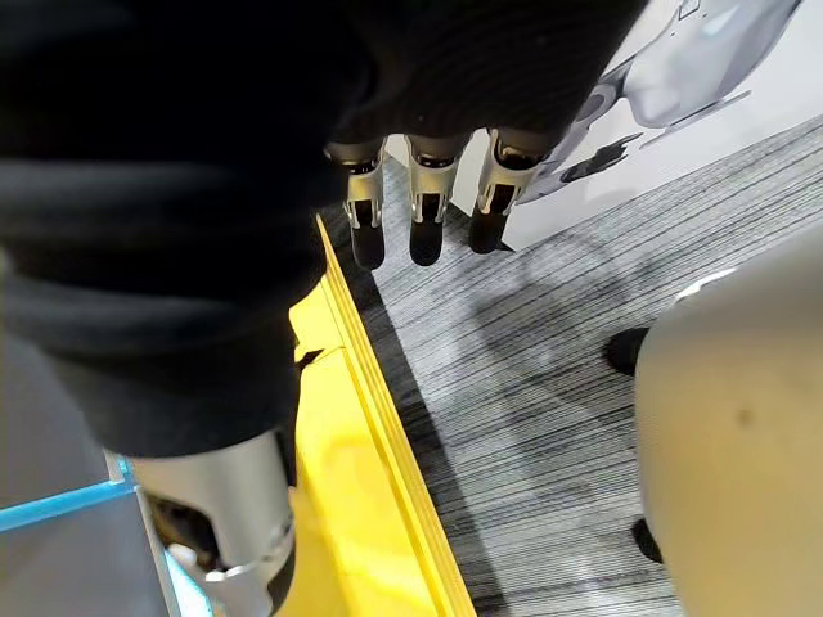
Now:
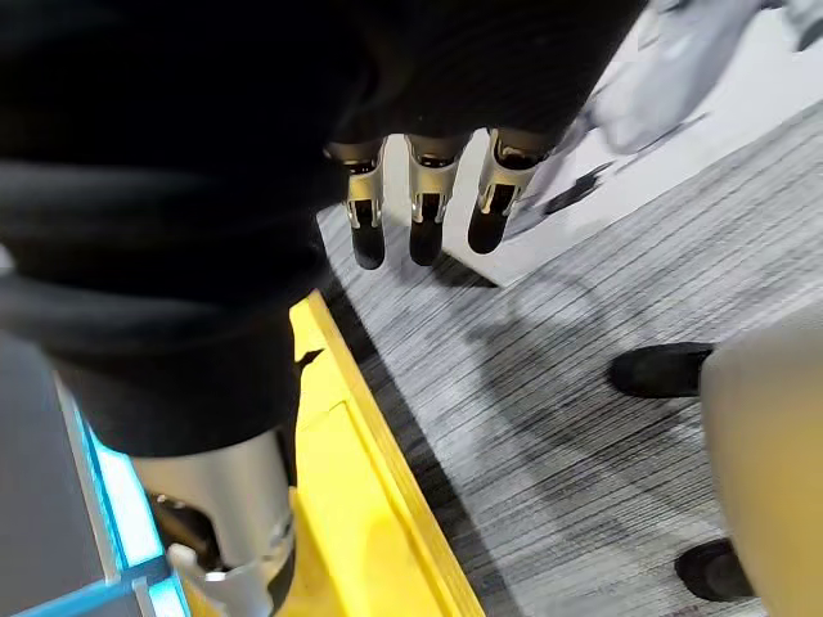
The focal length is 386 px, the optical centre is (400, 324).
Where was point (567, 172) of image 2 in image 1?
[591, 141]
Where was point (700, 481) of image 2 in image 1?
hidden
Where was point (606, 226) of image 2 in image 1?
[630, 199]
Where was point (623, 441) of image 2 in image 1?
[607, 415]
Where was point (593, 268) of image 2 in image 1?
[609, 241]
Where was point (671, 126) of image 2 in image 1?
[708, 102]
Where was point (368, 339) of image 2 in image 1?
[374, 288]
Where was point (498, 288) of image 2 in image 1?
[510, 251]
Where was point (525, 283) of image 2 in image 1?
[537, 249]
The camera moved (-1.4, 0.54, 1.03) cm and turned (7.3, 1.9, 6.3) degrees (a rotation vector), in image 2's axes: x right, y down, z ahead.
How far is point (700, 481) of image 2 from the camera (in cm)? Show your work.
Same point in image 1: hidden, so can't triangulate
Depth by eye ≈ 46.4 cm
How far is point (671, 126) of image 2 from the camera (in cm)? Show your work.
Same point in image 1: (708, 102)
Lens distortion: small
With the camera's turn undone = (708, 102) rotated by (-7.3, -1.9, -6.3) degrees = (648, 139)
Disparity in x = 648 - 671 = -23 px
Pixels from centre = 648 - 400 = 248 px
Depth = (focal length × move right - pixels from centre × move ahead) / disparity = (386 × (-1.4) - 248 × 1.03) / (-23) = (-540.4 - 255.44) / (-23) = -795.84 / (-23) = 34.6 cm
